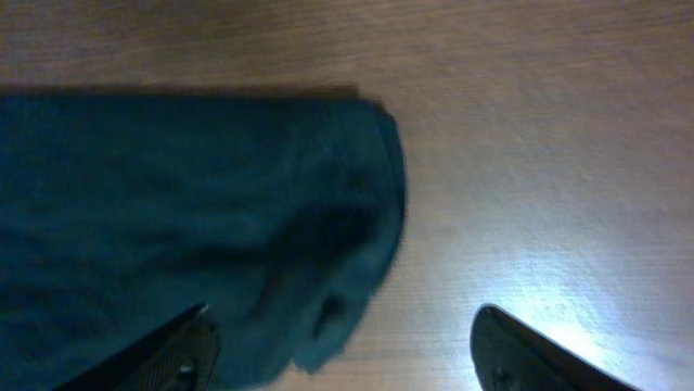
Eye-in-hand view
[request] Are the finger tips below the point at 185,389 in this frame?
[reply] no
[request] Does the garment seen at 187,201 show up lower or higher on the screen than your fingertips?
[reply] higher
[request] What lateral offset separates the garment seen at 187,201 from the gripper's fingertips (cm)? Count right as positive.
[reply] -9.0
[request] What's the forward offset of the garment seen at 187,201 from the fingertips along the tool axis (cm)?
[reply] 10.9
